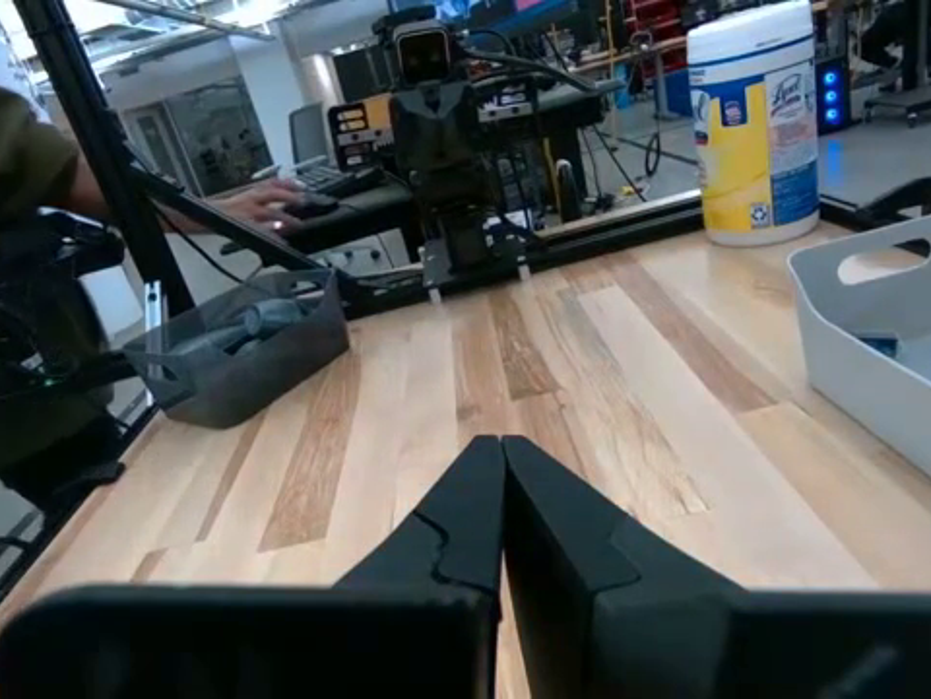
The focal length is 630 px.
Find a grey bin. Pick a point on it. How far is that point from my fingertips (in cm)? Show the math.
Where the fingertips would meet: pixel (501, 459), depth ≈ 10.9 cm
Grey bin: pixel (214, 387), depth ≈ 56.7 cm
Ahead = object depth - fingertip depth = 56.7 - 10.9 = 45.8 cm
Right of the fingertips ≈ -21.4 cm
Down from the fingertips ≈ 1.3 cm
Straight-line distance = sqrt(ahead^2 + right^2 + down^2) = sqrt(45.8^2 + (-21.4)^2 + 1.3^2) = 50.6 cm
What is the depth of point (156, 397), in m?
0.631
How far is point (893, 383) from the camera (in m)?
0.301
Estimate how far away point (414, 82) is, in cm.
54.9
